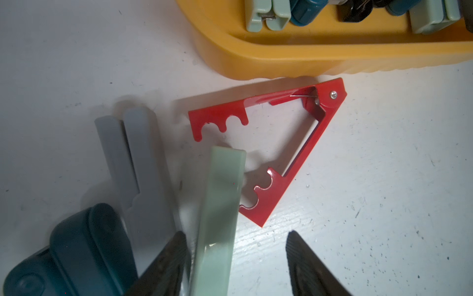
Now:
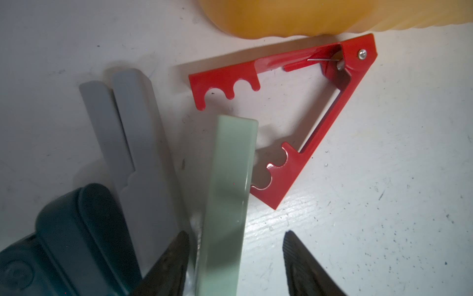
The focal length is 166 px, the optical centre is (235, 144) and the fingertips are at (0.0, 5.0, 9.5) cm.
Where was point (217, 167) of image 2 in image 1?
[210, 190]
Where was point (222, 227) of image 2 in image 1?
[213, 242]
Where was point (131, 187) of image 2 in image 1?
[136, 207]
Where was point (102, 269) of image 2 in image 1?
[107, 280]
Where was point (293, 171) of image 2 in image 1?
[277, 192]
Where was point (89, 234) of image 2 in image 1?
[97, 249]
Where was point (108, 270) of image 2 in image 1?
[111, 282]
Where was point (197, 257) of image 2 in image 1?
[191, 271]
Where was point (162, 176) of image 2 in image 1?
[163, 198]
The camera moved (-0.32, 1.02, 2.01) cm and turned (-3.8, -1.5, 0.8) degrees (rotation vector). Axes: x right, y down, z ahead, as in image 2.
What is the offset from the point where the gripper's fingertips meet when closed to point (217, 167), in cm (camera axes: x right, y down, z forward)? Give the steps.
Match in image 1: (210, 190)
Lens distortion: small, but non-square pixels can throw off triangulation
Depth ≈ 10.2 cm
Right of the camera = (x - centre x) * depth / focal length = (217 - 235) * 10.2 / 166 = -1.1 cm
Down from the camera = (y - centre y) * depth / focal length = (167 - 144) * 10.2 / 166 = 1.4 cm
Offset = (right, down, depth) - fingertips = (-1.1, 1.4, 10.2) - (0.0, 5.0, 9.5) = (-1.1, -3.6, 0.7) cm
If I closed now, would that point be between the fingertips? no
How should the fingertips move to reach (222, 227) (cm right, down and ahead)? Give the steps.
Match in image 1: (213, 242)
Lens distortion: small
Corrected for the turn = (213, 242) rotated by (3.8, 1.5, -0.8) degrees = (219, 228)
Shift in x = 219 - 222 = -3 px, too small to triangulate
Depth ≈ 10.3 cm
Right of the camera ≈ -0.8 cm
Down from the camera ≈ 4.8 cm
Offset = (right, down, depth) - fingertips = (-0.8, 4.8, 10.3) - (0.0, 5.0, 9.5) = (-0.8, -0.2, 0.8) cm
If I closed now, would that point be between the fingertips? maybe
